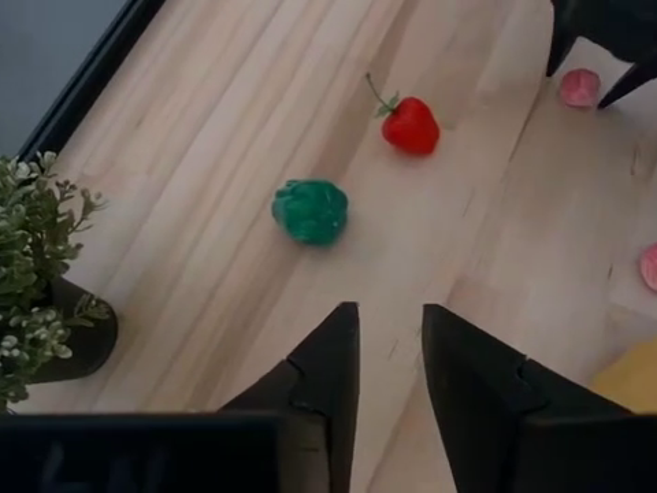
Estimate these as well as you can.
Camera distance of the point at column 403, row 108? Close to 320mm.
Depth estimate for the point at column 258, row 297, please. Roughly 331mm from the viewpoint.
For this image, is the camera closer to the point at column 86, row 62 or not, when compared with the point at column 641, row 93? No.
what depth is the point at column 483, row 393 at Depth: 68mm.
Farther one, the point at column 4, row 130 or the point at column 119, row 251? Farther: the point at column 4, row 130
